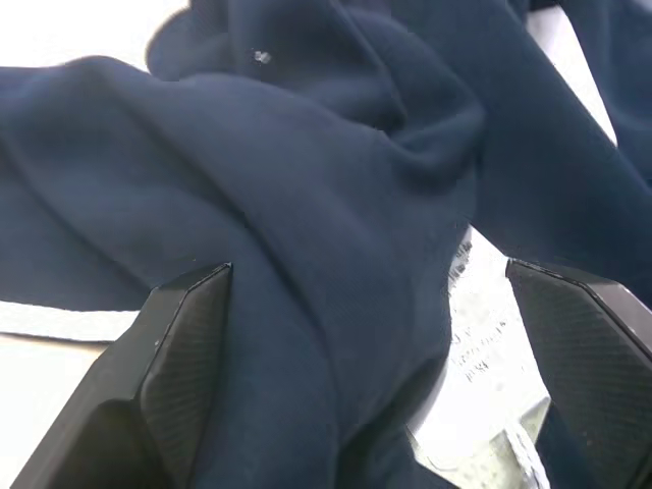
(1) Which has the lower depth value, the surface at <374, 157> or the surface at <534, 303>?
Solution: surface at <534, 303>
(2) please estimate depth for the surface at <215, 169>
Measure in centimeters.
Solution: 10.0
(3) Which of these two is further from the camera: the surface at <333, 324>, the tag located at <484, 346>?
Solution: tag located at <484, 346>
